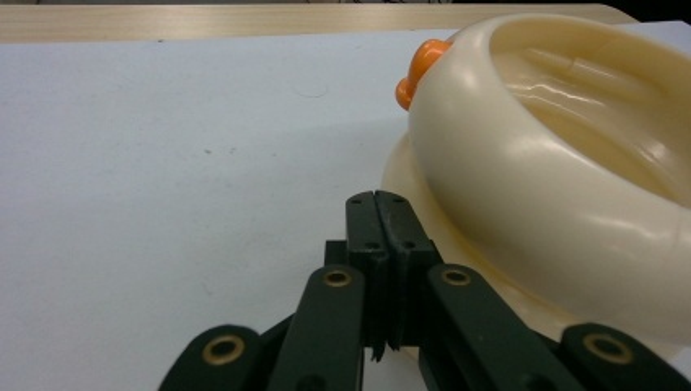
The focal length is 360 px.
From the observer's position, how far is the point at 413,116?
0.108 meters

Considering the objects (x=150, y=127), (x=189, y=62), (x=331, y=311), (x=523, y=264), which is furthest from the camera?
(x=189, y=62)

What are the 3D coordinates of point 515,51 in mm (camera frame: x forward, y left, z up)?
(157, -76, 64)

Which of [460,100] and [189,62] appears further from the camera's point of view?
[189,62]

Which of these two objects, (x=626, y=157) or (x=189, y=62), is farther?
(x=189, y=62)

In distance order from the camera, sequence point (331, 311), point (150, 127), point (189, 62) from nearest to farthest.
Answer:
1. point (331, 311)
2. point (150, 127)
3. point (189, 62)

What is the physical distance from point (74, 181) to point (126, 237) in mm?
42

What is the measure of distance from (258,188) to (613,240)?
5.76 inches

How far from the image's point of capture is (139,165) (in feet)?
0.574

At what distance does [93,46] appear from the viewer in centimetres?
22.6

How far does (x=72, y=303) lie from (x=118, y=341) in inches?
0.95

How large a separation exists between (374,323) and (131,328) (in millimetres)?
102

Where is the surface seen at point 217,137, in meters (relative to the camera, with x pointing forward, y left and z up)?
(0.196, 0.071, 0.032)

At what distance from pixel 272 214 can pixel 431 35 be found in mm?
242

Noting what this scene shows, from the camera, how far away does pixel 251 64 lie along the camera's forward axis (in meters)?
0.244

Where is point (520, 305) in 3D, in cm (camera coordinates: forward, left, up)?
(9.0, -4.5, -2.8)

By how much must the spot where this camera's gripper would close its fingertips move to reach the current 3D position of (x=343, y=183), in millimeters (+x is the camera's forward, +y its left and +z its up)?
(77, 11, 14)

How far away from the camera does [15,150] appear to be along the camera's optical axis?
0.168 m

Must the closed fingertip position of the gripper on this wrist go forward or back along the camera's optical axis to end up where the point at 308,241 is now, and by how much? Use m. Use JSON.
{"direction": "forward", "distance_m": 0.051}

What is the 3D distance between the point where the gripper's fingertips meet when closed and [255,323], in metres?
0.067

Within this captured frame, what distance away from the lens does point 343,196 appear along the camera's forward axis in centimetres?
18.5

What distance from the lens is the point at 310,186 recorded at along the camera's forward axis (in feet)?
0.607

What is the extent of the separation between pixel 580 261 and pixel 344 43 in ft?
0.835

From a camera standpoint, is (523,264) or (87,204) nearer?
(523,264)

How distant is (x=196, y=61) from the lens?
0.772ft

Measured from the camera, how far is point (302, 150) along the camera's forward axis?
0.657ft

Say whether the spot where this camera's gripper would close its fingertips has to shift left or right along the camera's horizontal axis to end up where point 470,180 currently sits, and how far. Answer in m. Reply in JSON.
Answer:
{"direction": "right", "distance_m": 0.021}
